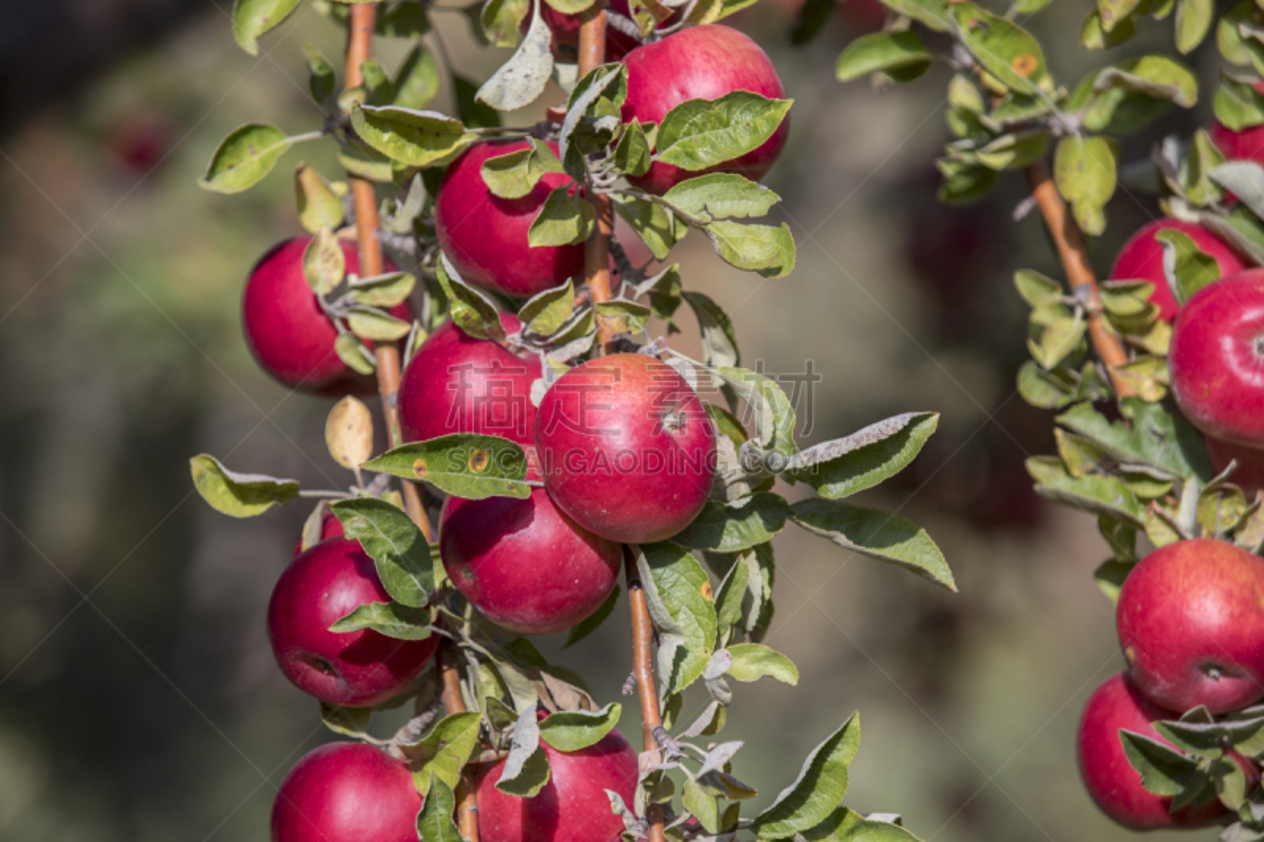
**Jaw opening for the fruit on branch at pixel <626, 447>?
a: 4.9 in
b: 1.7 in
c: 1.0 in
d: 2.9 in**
d

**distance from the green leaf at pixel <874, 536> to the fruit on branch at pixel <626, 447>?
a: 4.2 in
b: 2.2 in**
a

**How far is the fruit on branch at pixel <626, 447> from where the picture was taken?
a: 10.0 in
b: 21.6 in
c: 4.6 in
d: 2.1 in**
b

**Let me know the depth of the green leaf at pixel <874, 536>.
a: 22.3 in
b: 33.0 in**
a

